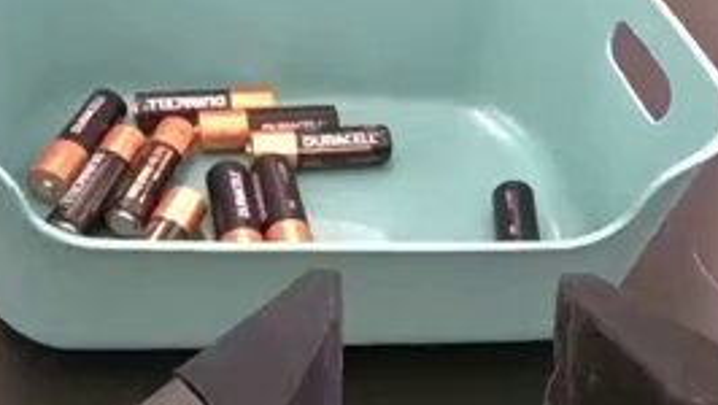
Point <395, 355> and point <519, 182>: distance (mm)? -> roughly 82 millimetres
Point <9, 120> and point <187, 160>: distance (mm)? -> roughly 65 millimetres
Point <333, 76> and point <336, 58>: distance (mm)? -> roughly 9 millimetres
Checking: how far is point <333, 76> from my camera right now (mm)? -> Depth: 348 millimetres.
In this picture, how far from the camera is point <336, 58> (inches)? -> 13.5 inches from the camera.
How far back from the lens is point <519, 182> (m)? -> Estimated at 0.311 metres.
